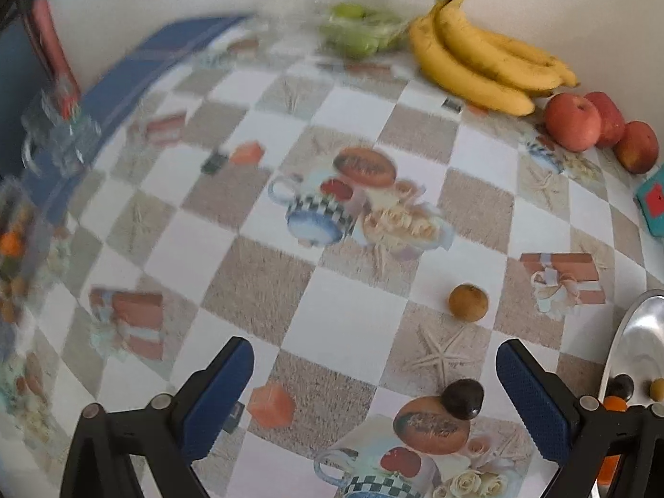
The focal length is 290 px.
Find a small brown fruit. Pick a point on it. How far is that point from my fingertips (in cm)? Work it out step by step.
Where the fingertips would meet: at (371, 329), depth ≈ 13.1 cm
Small brown fruit: at (469, 303), depth ≈ 17.7 cm
Ahead = object depth - fingertip depth = 17.7 - 13.1 = 4.6 cm
Right of the fingertips ≈ 6.2 cm
Down from the fingertips ≈ -0.3 cm
Straight-line distance = sqrt(ahead^2 + right^2 + down^2) = sqrt(4.6^2 + 6.2^2 + (-0.3)^2) = 7.7 cm
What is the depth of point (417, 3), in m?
0.30
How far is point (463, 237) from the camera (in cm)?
21.9
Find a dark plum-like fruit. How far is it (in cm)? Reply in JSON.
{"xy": [464, 398], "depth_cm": 15.7}
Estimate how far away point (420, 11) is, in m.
0.31
